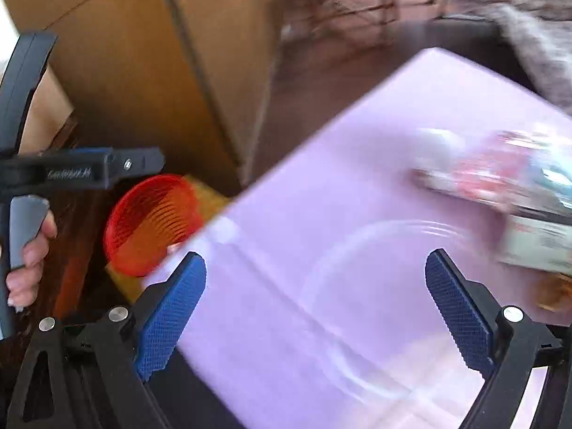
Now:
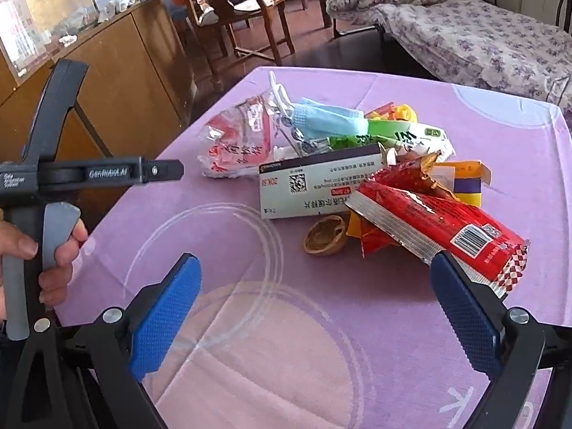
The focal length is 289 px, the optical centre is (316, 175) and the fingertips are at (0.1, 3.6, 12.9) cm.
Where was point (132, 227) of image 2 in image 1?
[301, 218]
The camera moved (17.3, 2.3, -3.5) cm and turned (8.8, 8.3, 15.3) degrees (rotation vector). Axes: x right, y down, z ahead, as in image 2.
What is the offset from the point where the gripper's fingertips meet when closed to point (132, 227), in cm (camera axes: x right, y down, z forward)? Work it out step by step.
Match in image 1: (301, 218)
Lens distortion: too large to triangulate
Depth by eye ≈ 26.5 cm
Right of the camera ≈ -20.1 cm
Down from the camera ≈ 5.8 cm
From the fingertips = (right, down, depth) − fingertips = (-20.1, 5.8, 26.5) − (0.1, 3.6, 12.9) = (-20.2, 2.2, 13.6) cm
Between the fingers? no
